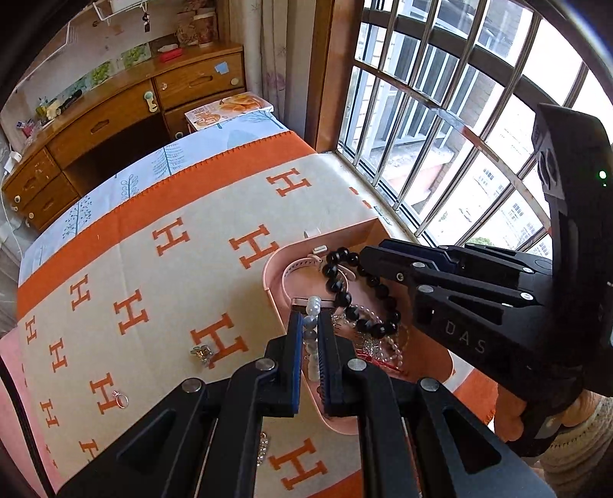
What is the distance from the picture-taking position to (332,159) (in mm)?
873

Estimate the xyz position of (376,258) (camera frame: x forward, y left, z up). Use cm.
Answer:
(14.6, -4.5, 0.1)

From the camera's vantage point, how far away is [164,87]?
1.806 feet

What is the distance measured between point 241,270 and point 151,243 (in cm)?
13.3

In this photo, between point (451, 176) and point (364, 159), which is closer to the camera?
point (451, 176)

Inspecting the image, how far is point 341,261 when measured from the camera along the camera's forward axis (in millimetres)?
245

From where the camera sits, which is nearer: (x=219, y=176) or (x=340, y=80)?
(x=219, y=176)

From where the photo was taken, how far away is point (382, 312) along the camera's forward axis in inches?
9.01

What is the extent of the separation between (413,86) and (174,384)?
743 mm

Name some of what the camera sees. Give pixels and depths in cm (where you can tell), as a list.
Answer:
- blanket [172, 307]: 22.5 cm
- wooden desk [115, 123]
- chain [263, 448]
- silver ornament [202, 353]: 20.0 cm
- pink tray [270, 276]: 20.9 cm
- ring [122, 400]

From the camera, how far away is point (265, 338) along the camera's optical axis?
22.0 centimetres

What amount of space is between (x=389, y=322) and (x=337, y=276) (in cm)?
7.0

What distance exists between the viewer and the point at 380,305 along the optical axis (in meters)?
0.233

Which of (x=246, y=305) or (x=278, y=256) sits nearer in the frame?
(x=278, y=256)

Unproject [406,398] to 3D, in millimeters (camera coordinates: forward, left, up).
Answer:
(64, -34, -47)

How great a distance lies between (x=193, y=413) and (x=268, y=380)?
0.029 m

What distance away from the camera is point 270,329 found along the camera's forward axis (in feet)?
0.736

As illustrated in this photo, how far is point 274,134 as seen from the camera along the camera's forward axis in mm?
370
